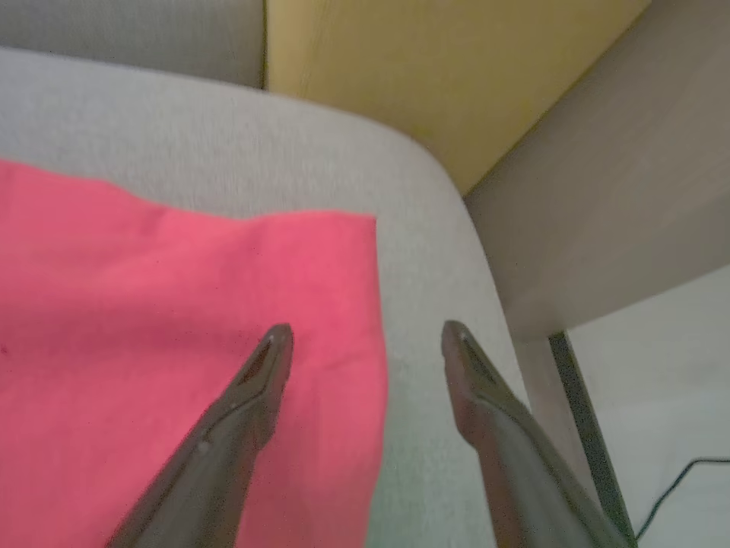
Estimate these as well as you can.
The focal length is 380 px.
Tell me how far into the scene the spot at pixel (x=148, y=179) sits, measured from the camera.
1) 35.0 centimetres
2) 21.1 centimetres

2

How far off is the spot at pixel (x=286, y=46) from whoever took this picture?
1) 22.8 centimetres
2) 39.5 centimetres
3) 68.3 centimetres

2

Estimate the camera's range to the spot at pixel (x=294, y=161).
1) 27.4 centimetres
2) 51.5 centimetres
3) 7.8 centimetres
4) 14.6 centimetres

1

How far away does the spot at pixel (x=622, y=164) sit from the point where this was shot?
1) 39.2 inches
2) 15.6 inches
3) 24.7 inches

2

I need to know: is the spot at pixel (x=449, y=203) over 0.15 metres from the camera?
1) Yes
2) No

1

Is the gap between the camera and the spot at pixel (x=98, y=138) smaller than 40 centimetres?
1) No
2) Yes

2

